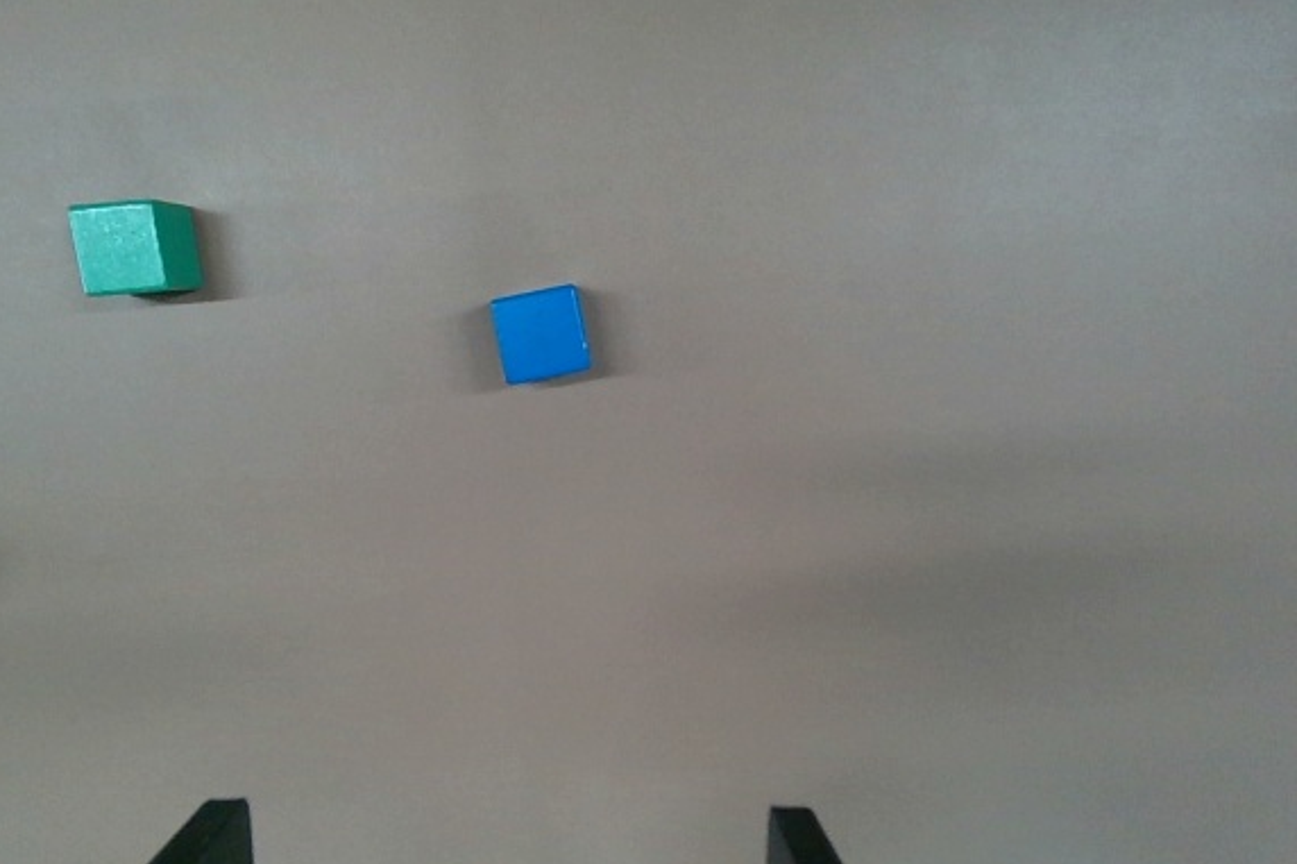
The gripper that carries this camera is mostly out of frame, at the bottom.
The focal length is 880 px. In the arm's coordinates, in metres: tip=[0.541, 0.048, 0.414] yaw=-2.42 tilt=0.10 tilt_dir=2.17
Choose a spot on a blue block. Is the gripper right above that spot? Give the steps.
Blue block: at (538, 323)
Spot straight below the gripper: (562, 457)
Error right in the picture: about -0.011 m
Error up in the picture: about 0.087 m
Picture right, in the arm's axes = (cos(yaw), sin(yaw)) = (cos(-2.42), sin(-2.42)) = (-0.751, -0.661)
Picture up, in the arm's axes = (-sin(yaw), cos(yaw)) = (0.661, -0.751)
Move = error right * picture right + error up * picture up = -0.011 * (-0.751, -0.661) + 0.087 * (0.661, -0.751) = (0.066, -0.058) m
New position = tip + move = (0.541, 0.048) + (0.066, -0.058) = (0.607, -0.010) m
Length of the move = sqrt(0.066^2 + (-0.058)^2) = 0.088 m
Lined up (within 0.02 m)? 0.088 >= 0.02, so no
